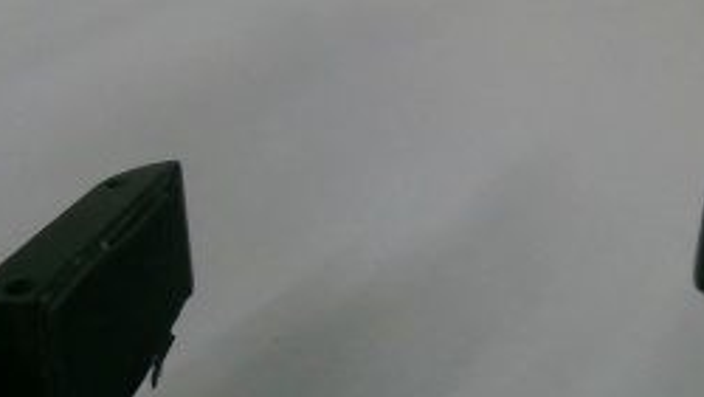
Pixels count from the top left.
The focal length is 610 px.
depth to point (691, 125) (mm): 159
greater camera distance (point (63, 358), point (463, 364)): point (463, 364)
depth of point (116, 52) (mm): 169
